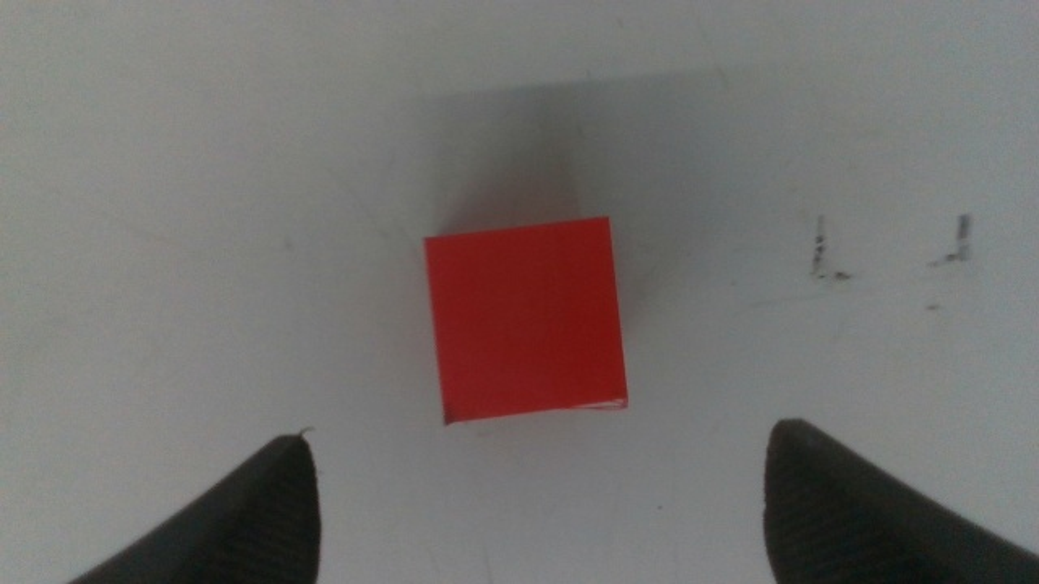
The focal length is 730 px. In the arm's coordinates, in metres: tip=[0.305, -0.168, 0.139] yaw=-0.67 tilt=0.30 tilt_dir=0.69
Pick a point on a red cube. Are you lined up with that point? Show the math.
Red cube: at (523, 318)
Spot straight below the gripper: (524, 382)
Offset right in the picture ≈ 0.001 m
Offset up in the picture ≈ 0.017 m
Picture right, in the arm's axes = (cos(yaw), sin(yaw)) = (cos(-0.67), sin(-0.67)) = (0.784, -0.621)
Picture up, in the arm's axes = (-sin(yaw), cos(yaw)) = (0.621, 0.784)
Move = offset right × picture right + offset up × picture up = 0.001 × (0.784, -0.621) + 0.017 × (0.621, 0.784) = (0.011, 0.013) m
Target = tip + move = (0.305, -0.168) + (0.011, 0.013) = (0.316, -0.155) m
Length of the move = √(0.011² + 0.013²) = 0.017 m
Lined up (within 0.02 m)? 0.017 < 0.02, so yes
